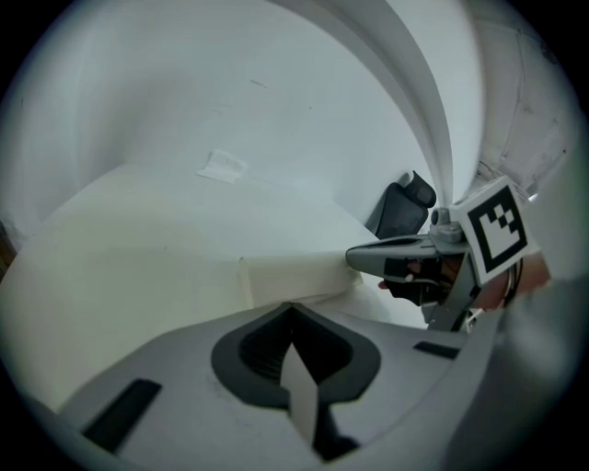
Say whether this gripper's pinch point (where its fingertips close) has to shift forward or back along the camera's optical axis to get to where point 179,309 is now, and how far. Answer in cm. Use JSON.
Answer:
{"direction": "back", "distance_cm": 1.8}

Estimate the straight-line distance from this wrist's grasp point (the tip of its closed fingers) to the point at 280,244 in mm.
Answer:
121

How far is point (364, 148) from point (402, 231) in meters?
0.77

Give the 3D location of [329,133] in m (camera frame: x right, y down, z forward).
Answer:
(0.129, -0.372, 0.433)

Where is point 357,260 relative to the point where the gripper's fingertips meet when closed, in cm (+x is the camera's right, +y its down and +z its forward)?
(6.8, -2.3, 4.7)

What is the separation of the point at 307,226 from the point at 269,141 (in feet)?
1.00

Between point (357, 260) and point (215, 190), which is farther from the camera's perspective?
point (215, 190)

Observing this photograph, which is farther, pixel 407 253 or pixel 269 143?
pixel 269 143

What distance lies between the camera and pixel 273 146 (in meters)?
0.40

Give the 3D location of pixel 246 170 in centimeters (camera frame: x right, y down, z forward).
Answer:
(-15.5, -20.8, 40.7)

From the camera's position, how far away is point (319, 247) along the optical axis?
0.26 m

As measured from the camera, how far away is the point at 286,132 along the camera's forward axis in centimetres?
37.9

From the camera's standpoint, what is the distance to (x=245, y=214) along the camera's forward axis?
0.817 feet

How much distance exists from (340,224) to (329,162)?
28.5 centimetres

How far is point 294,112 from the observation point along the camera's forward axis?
1.136 ft

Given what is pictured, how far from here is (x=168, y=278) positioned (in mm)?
106

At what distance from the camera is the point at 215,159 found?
0.35m

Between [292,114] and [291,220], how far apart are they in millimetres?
345

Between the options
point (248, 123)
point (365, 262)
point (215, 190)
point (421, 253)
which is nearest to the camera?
point (421, 253)

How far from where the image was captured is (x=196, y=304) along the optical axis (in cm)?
10.3

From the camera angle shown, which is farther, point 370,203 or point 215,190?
point 370,203

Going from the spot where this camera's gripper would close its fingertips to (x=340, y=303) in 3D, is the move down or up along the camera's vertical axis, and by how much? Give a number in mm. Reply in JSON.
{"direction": "down", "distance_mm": 35}

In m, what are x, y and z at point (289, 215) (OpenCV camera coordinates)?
(-0.012, -0.045, 0.314)

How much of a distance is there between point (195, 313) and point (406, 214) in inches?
48.79

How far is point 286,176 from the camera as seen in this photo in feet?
1.57

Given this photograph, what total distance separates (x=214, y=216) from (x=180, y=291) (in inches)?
5.38

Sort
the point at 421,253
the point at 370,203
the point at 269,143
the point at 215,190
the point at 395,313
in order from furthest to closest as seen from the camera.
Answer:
the point at 370,203 > the point at 269,143 > the point at 215,190 > the point at 395,313 > the point at 421,253
